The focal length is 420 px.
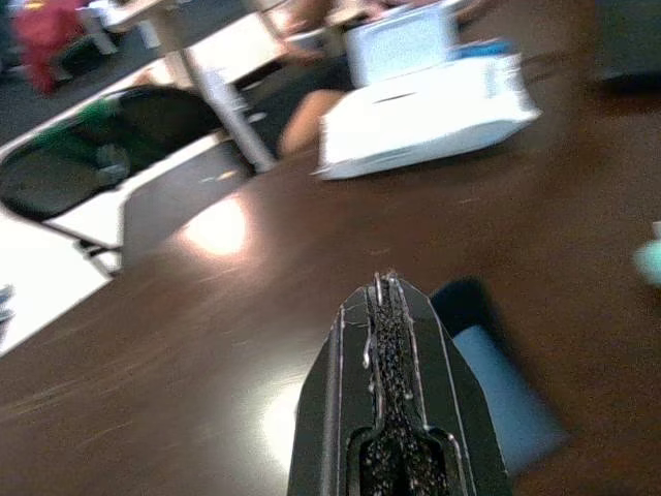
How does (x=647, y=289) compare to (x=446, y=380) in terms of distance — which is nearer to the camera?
(x=446, y=380)

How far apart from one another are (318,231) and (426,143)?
4.48 inches

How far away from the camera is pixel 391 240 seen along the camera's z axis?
31.7 centimetres

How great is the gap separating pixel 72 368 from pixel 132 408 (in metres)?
0.088

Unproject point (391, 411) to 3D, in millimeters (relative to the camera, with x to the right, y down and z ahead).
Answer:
(9, 26, 67)

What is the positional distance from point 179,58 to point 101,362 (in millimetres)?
1029

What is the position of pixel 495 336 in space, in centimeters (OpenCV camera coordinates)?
(9.2, 5.1, 24.2)

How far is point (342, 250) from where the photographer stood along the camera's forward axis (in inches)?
12.91

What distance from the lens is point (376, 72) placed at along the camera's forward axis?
0.385 meters

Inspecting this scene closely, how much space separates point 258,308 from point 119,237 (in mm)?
790

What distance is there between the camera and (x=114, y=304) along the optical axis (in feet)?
1.242

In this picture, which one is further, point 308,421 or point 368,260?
point 368,260

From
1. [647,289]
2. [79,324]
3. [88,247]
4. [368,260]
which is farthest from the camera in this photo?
[88,247]

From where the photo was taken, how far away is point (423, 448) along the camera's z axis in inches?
2.46

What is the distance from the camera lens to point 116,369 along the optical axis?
328mm

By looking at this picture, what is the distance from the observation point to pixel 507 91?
33.7cm

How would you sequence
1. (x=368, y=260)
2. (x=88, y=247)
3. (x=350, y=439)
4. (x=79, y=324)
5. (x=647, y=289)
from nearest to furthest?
1. (x=350, y=439)
2. (x=647, y=289)
3. (x=368, y=260)
4. (x=79, y=324)
5. (x=88, y=247)

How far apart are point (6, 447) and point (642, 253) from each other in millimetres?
458

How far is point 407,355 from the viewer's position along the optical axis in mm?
76

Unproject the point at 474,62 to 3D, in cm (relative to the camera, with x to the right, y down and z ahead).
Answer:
(12.1, -16.2, 36.6)

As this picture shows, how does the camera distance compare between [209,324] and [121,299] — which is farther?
[121,299]

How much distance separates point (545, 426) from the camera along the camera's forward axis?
206mm
